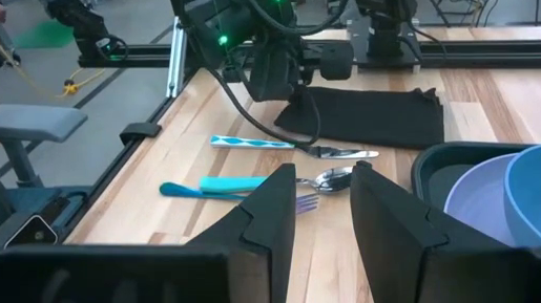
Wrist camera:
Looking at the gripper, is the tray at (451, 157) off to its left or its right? right
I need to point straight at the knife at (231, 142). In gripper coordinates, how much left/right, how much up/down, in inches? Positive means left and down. (4, 6)
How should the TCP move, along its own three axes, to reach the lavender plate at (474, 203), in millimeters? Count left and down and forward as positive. (-175, 147, 195)
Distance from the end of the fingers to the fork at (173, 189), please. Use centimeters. 35
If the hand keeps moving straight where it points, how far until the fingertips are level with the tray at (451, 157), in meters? 0.27
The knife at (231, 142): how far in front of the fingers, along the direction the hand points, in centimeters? 34
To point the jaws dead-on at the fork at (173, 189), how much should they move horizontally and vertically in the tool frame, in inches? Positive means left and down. (6, 7)
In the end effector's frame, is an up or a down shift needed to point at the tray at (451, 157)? down
